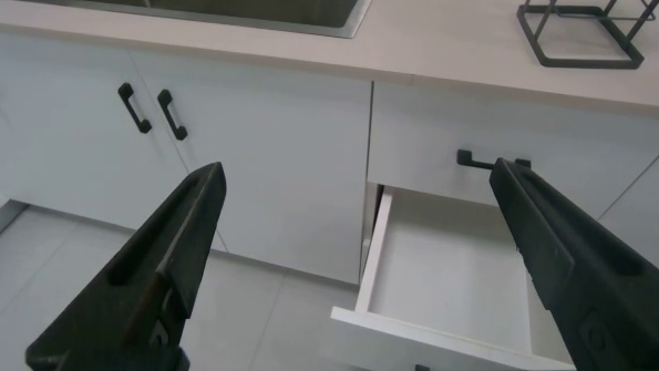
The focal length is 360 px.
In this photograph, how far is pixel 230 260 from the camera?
1.148m

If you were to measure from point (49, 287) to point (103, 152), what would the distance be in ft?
2.018

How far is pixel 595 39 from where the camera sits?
526 mm

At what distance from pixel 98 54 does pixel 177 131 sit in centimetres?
16.5

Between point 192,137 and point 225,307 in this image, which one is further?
point 225,307

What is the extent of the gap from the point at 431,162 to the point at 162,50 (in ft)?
1.439

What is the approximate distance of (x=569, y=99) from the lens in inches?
17.08

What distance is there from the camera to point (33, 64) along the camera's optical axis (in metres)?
0.641

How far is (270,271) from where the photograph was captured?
3.691ft

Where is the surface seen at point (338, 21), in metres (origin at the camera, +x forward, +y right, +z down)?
(0.557, 0.013, -0.251)

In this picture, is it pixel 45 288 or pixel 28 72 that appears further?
pixel 45 288

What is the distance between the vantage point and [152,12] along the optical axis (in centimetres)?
58.0

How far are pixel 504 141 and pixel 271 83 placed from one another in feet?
1.138

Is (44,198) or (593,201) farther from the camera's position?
(44,198)

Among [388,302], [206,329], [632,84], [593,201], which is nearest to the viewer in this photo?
[632,84]

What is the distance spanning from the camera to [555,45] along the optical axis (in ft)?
1.678

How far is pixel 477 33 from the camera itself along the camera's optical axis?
53.7 cm

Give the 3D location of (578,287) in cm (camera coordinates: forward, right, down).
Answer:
(8.4, 5.9, 2.4)

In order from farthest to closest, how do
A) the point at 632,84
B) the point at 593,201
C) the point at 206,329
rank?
the point at 206,329, the point at 593,201, the point at 632,84

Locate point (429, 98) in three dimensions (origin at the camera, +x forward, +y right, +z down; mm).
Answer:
(491, 134, -118)

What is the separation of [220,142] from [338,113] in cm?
25.0

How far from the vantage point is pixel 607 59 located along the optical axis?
1.601 ft

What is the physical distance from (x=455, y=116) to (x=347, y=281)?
627 millimetres
